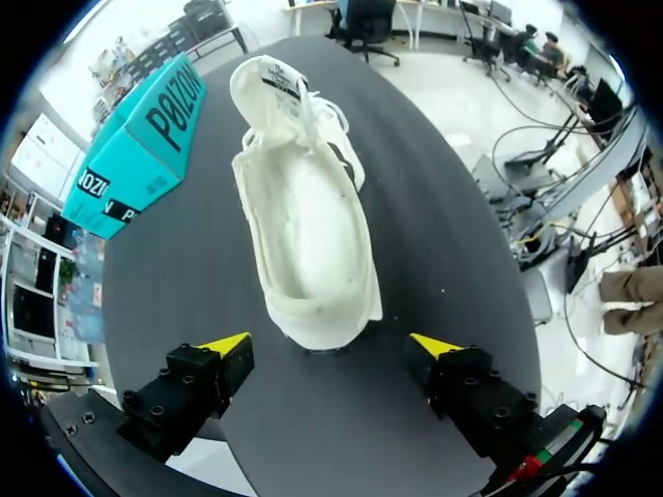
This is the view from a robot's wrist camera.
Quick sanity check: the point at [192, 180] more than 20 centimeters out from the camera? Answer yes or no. yes
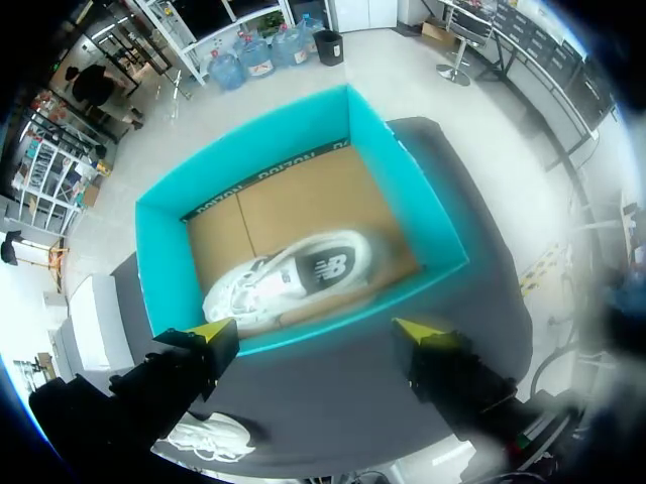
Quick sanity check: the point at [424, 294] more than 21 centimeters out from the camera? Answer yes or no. yes
